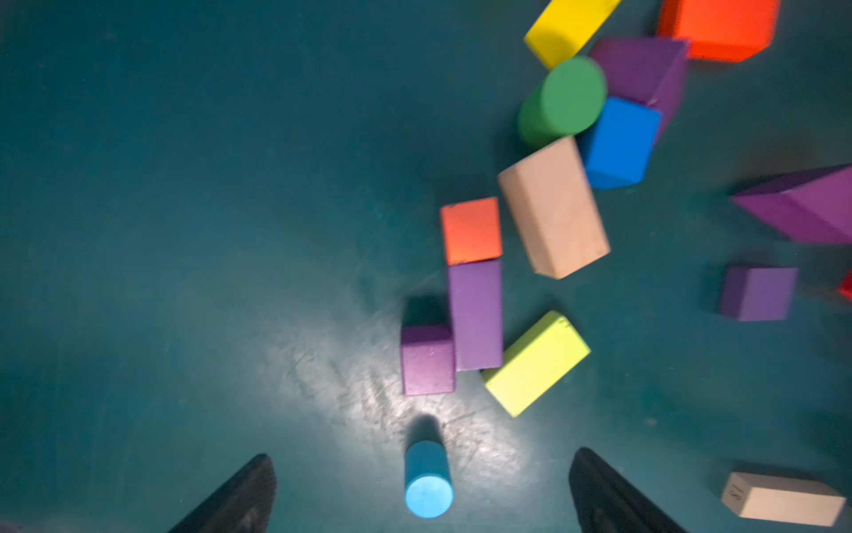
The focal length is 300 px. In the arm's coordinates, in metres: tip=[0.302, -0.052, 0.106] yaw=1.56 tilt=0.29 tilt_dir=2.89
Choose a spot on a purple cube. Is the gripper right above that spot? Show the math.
Purple cube: at (427, 360)
Spot straight below the gripper: (411, 363)
Error right in the image ≈ 0.009 m
Error up in the image ≈ 0.002 m
Image right, in the arm's axes = (cos(yaw), sin(yaw)) = (cos(1.56), sin(1.56)) = (0.011, 1.000)
Image up, in the arm's axes = (-sin(yaw), cos(yaw)) = (-1.000, 0.011)
Move = error right · image right + error up · image up = 0.009 · (0.011, 1.000) + 0.002 · (-1.000, 0.011) = (-0.002, 0.009) m
Goal = tip + move = (0.302, -0.052) + (-0.002, 0.009) = (0.300, -0.043) m
Length of the move = √((-0.002)² + 0.009²) = 0.009 m
Lined up (within 0.02 m)? 0.009 < 0.02, so yes
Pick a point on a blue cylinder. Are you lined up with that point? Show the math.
Blue cylinder: at (426, 479)
Spot straight below the gripper: (411, 363)
Error right in the image ≈ 0.008 m
Error up in the image ≈ -0.067 m
Image right, in the arm's axes = (cos(yaw), sin(yaw)) = (cos(1.56), sin(1.56)) = (0.011, 1.000)
Image up, in the arm's axes = (-sin(yaw), cos(yaw)) = (-1.000, 0.011)
Move = error right · image right + error up · image up = 0.008 · (0.011, 1.000) + (-0.067) · (-1.000, 0.011) = (0.067, 0.007) m
Goal = tip + move = (0.302, -0.052) + (0.067, 0.007) = (0.369, -0.045) m
Length of the move = √(0.067² + 0.007²) = 0.067 m
Lined up (within 0.02 m)? 0.067 ≥ 0.02, so no
